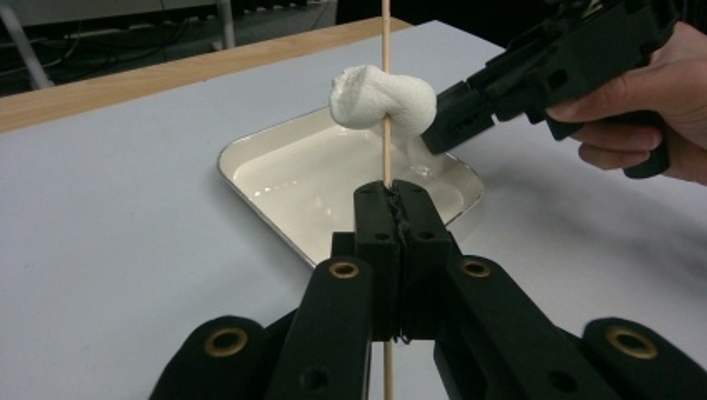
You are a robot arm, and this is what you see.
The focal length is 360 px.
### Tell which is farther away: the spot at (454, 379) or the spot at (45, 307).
spot at (45, 307)

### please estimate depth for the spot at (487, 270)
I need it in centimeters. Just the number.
7.4

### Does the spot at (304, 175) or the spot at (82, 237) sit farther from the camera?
spot at (304, 175)

